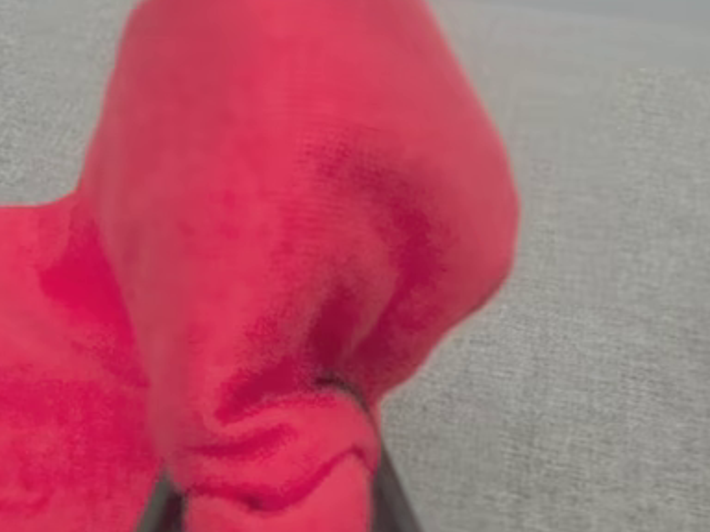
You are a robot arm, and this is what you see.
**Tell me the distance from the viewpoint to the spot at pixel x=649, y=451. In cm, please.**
19.9 cm

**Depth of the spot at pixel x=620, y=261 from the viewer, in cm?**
23.5 cm

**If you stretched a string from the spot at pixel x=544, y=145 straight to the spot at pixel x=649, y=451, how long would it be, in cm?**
9.9 cm

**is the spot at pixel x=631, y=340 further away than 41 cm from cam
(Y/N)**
N

